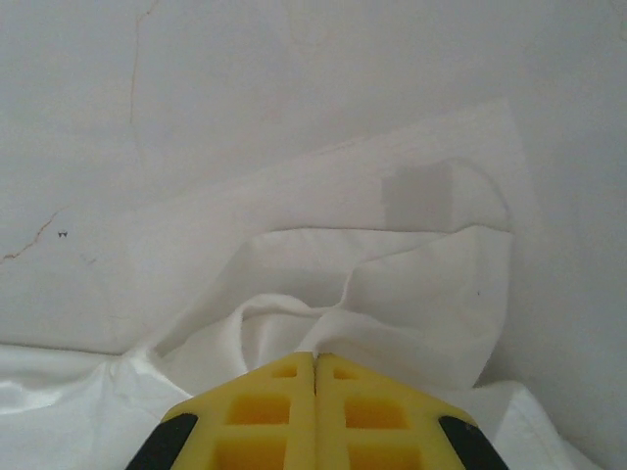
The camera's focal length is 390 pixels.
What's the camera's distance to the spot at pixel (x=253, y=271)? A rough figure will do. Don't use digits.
One hundred eighty-five millimetres.
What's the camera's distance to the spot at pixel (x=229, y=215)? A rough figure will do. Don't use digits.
One hundred eighty-four millimetres.
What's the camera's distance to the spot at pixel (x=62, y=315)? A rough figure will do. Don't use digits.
Two hundred sixteen millimetres.
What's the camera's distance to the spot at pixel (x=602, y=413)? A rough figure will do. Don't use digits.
One hundred fifty-four millimetres.
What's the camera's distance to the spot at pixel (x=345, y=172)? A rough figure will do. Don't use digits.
One hundred sixty-nine millimetres.
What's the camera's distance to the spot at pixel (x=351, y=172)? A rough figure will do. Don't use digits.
One hundred sixty-eight millimetres.
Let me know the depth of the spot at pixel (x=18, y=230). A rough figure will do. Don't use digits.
Two hundred eighteen millimetres.
